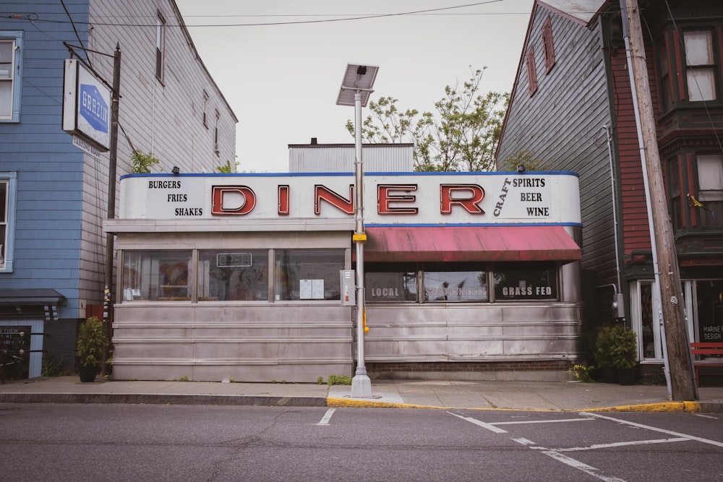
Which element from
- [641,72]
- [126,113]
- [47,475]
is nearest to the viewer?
[47,475]

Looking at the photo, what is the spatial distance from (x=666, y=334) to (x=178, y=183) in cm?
1042

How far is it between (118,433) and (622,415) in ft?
24.1

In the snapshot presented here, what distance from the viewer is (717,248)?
13.8 m

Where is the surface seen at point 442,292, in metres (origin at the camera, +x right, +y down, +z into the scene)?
(1.82, 1.16, 14.62)

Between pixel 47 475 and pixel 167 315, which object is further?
pixel 167 315

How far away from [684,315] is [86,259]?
41.1 feet

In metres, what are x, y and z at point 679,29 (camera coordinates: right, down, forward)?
(7.22, -4.79, 14.72)

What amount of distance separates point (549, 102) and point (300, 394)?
43.8 feet

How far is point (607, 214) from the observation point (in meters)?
15.6

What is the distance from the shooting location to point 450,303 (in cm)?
1447

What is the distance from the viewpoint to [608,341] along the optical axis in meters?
13.7

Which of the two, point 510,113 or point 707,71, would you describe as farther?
point 510,113

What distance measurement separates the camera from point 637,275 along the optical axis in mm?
14234

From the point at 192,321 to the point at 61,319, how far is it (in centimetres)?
325

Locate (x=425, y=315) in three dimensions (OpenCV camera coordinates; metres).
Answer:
(1.42, 1.66, 14.41)

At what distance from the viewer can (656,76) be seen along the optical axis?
49.4 ft

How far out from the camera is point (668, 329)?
11125mm

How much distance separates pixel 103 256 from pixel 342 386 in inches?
281

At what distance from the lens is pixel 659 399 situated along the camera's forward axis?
11.3 metres

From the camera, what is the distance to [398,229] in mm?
14625

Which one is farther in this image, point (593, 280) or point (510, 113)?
point (510, 113)

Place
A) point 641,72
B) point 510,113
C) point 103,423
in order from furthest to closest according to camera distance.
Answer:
point 510,113 > point 641,72 > point 103,423
